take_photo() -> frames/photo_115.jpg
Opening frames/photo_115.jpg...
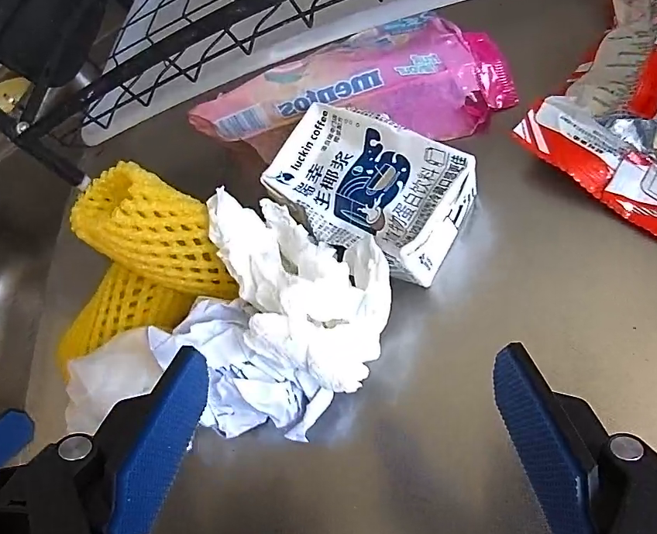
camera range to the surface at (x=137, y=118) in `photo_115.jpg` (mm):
289
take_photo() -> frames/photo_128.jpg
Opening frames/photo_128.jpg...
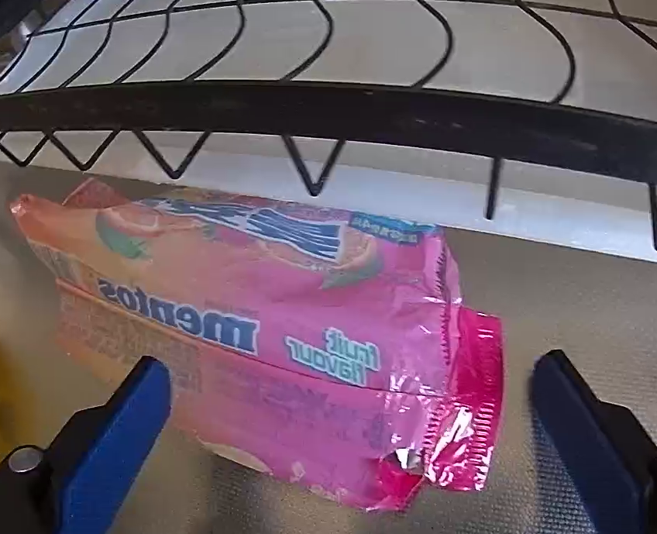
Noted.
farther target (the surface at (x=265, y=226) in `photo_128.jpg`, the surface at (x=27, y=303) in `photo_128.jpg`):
surface at (x=27, y=303) in `photo_128.jpg`
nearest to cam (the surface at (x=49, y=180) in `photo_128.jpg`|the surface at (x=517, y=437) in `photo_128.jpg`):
surface at (x=517, y=437) in `photo_128.jpg`
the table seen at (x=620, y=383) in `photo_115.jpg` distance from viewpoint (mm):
141
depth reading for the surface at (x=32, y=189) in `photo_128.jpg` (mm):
203
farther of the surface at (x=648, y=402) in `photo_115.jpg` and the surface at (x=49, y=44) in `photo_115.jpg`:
surface at (x=49, y=44) in `photo_115.jpg`
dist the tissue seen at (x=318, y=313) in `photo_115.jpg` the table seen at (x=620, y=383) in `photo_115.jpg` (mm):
109
